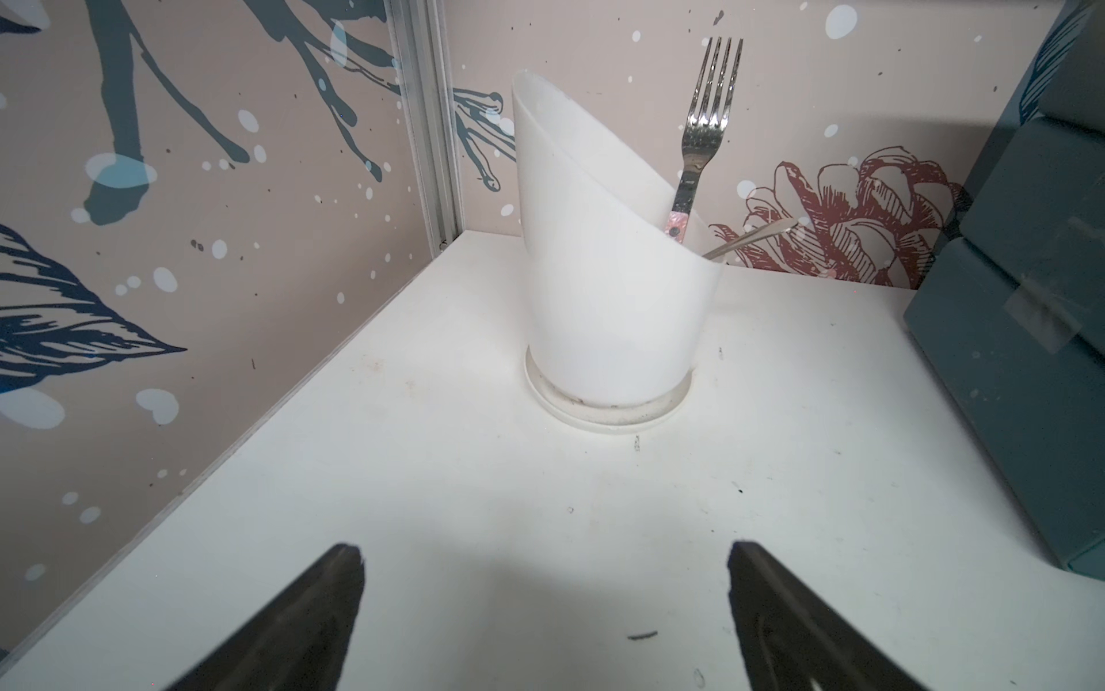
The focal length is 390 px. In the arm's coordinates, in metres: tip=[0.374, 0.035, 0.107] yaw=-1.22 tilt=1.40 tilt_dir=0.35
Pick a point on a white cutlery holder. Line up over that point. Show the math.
White cutlery holder: pixel (603, 300)
Where the gripper would land: (544, 689)
Offset right in the image ≈ 0.026 m
Offset up in the image ≈ 0.106 m
Image right, in the arm's axes = (cos(yaw), sin(yaw)) = (cos(-1.22), sin(-1.22)) = (0.344, -0.939)
Image up, in the arm's axes = (-sin(yaw), cos(yaw)) = (0.939, 0.344)
Move = offset right × image right + offset up × image up = 0.026 × (0.344, -0.939) + 0.106 × (0.939, 0.344) = (0.108, 0.012) m
Target = tip + move = (0.374, 0.035) + (0.108, 0.012) = (0.482, 0.047) m
Length of the move = √(0.108² + 0.012²) = 0.109 m
Lined up before moving (within 0.02 m)? 0.109 ≥ 0.02, so no
